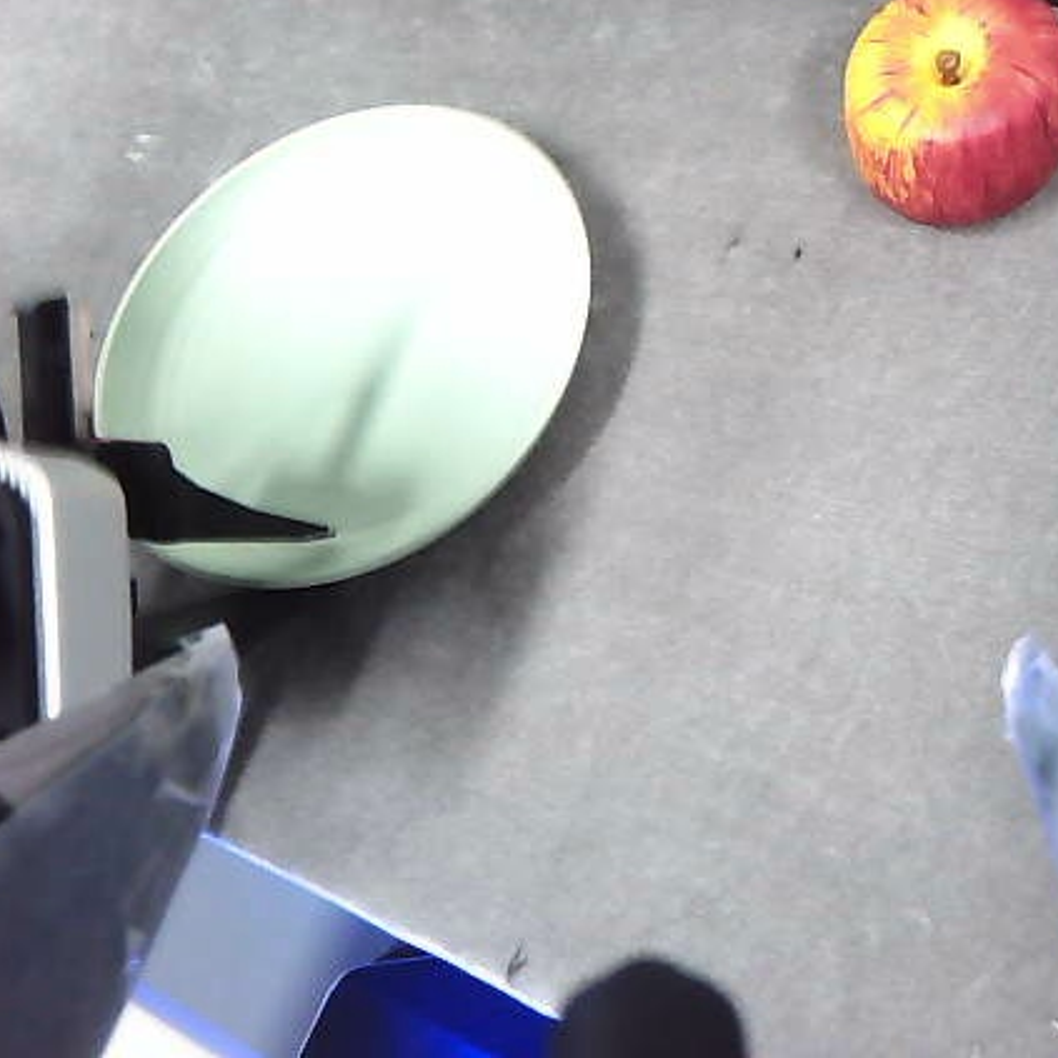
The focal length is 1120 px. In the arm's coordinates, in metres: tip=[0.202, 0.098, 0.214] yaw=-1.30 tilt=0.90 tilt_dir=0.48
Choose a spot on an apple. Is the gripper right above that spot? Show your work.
Apple: pixel (961, 101)
Spot straight below the gripper: (811, 900)
Offset right in the image ≈ 0.066 m
Offset up in the image ≈ 0.210 m
Image right, in the arm's axes = (cos(yaw), sin(yaw)) = (cos(-1.30), sin(-1.30)) = (0.267, -0.964)
Image up, in the arm's axes = (-sin(yaw), cos(yaw)) = (0.964, 0.267)
Move = offset right · image right + offset up · image up = 0.066 · (0.267, -0.964) + 0.210 · (0.964, 0.267) = (0.220, -0.008) m
Target = tip + move = (0.202, 0.098) + (0.220, -0.008) = (0.422, 0.090) m
Length of the move = √(0.220² + (-0.008)²) = 0.220 m
Lined up (within 0.02 m)? 0.220 ≥ 0.02, so no
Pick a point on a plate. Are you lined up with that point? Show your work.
Plate: pixel (363, 308)
Spot straight below the gripper: (811, 900)
Offset right in the image ≈ -0.160 m
Offset up in the image ≈ 0.221 m
Image right, in the arm's axes = (cos(yaw), sin(yaw)) = (cos(-1.30), sin(-1.30)) = (0.267, -0.964)
Image up, in the arm's axes = (-sin(yaw), cos(yaw)) = (0.964, 0.267)
Move = offset right · image right + offset up · image up = -0.160 · (0.267, -0.964) + 0.221 · (0.964, 0.267) = (0.170, 0.213) m
Target = tip + move = (0.202, 0.098) + (0.170, 0.213) = (0.372, 0.311) m
Length of the move = √(0.170² + 0.213²) = 0.273 m
Lined up (within 0.02 m)? 0.273 ≥ 0.02, so no
